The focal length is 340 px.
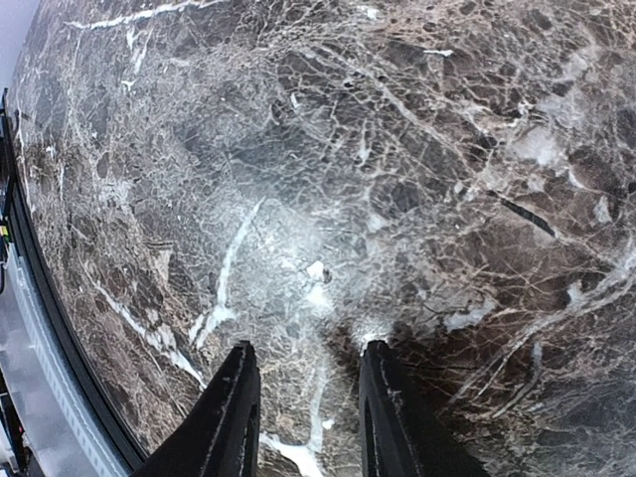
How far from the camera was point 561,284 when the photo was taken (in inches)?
2.82

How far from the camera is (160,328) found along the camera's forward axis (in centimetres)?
15.1

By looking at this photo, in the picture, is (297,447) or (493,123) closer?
(493,123)

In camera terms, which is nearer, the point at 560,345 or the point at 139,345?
the point at 560,345

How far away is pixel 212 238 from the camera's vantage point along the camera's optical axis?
0.130 metres

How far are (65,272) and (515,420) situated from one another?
0.283 meters

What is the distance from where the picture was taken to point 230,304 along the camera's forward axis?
0.415 ft

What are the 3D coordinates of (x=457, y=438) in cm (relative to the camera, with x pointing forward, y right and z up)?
(8.5, 4.6, -6.1)

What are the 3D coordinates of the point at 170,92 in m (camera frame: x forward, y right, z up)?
(0.143, -0.065, 0.070)

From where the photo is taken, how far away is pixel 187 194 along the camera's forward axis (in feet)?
0.448

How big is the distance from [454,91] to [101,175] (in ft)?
0.624

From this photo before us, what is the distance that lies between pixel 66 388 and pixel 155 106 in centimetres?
25.3

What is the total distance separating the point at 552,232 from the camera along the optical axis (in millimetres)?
73

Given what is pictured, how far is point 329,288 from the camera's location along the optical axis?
0.346 ft

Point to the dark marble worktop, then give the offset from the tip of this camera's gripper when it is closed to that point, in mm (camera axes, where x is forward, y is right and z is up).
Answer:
[397,149], offset (12, 25, 56)

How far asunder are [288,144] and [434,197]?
0.051 meters

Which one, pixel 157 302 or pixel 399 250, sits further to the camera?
pixel 157 302

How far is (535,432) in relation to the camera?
0.240 feet
